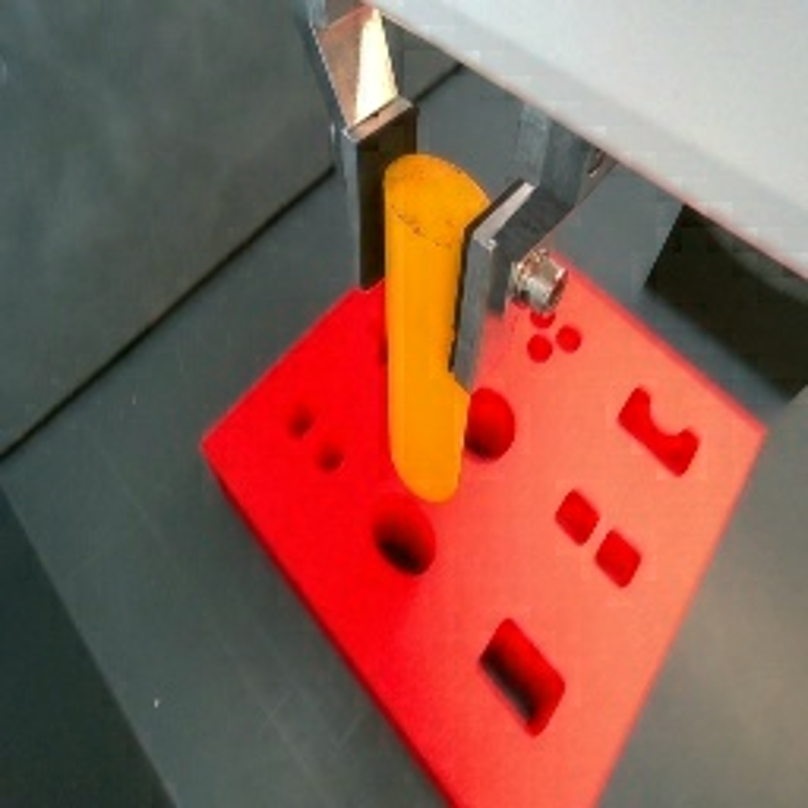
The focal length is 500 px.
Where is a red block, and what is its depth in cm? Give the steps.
Pixel: (516, 632)
Endpoints: (354, 667), (657, 345)
Size in pixels = sqrt((657 - 354)^2 + (667 - 345)^2) = 442 px
Actual size ≈ 22.8 cm
Distance = focal length * actual size / size in pixels = 500 * 22.8 / 442 = 25.8 cm
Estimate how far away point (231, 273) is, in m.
0.38
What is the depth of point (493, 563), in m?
0.25
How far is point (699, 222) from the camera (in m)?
0.34
